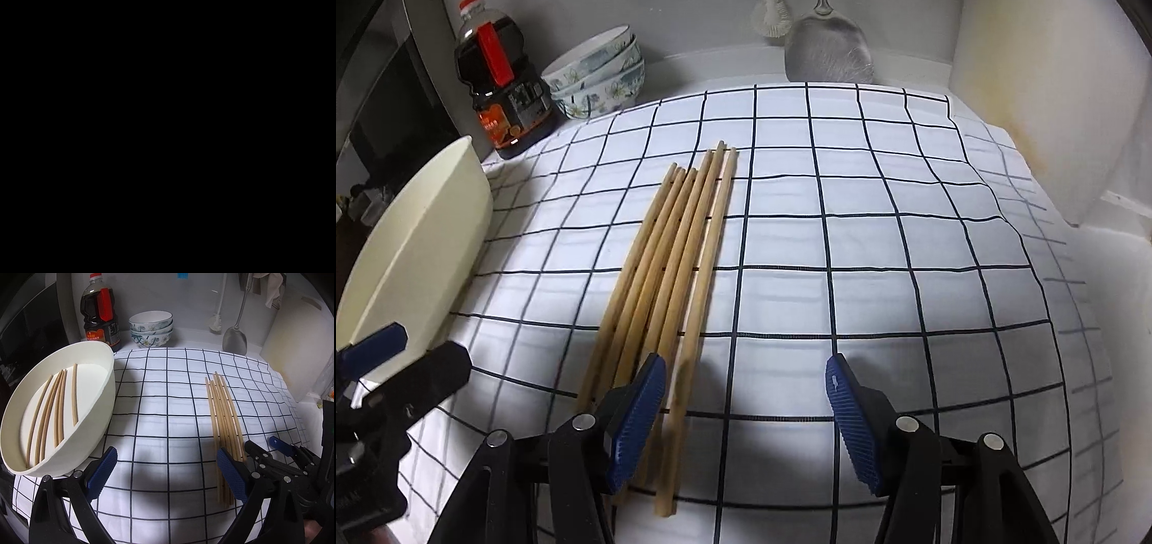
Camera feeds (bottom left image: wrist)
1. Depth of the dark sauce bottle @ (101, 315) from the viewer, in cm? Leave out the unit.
22.3
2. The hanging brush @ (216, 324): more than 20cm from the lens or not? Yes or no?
yes
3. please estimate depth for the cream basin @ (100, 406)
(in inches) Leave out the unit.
5.1
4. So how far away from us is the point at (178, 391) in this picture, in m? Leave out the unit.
0.242
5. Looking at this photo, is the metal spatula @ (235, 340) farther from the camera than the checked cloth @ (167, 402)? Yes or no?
yes
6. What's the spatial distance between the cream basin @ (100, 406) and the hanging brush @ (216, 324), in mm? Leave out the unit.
423
